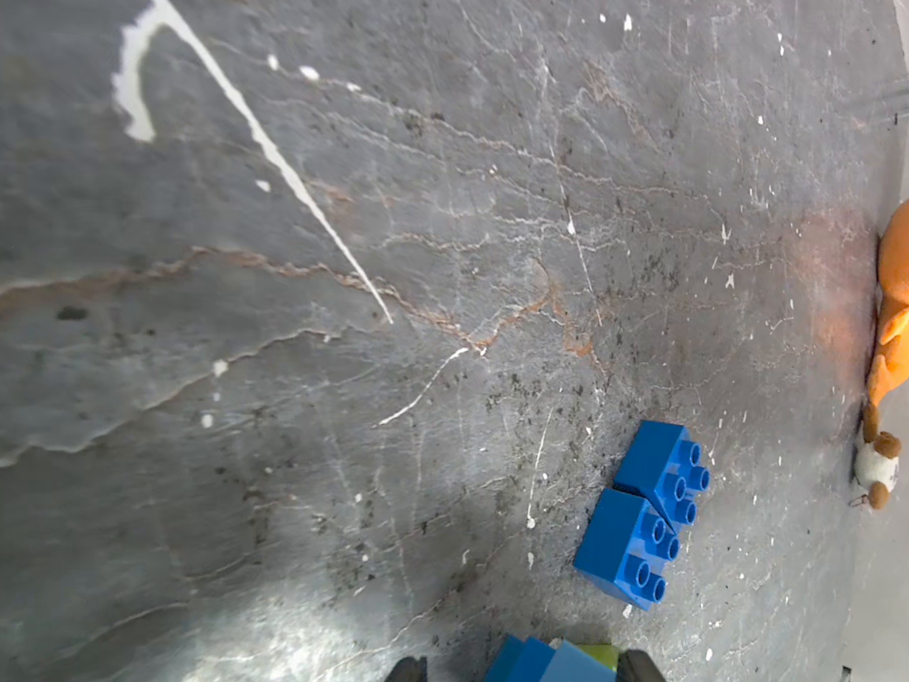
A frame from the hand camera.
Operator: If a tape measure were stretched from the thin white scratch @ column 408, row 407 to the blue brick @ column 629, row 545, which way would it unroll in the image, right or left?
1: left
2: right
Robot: 2
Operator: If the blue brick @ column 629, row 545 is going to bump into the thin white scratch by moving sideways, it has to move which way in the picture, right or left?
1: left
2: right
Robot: 1
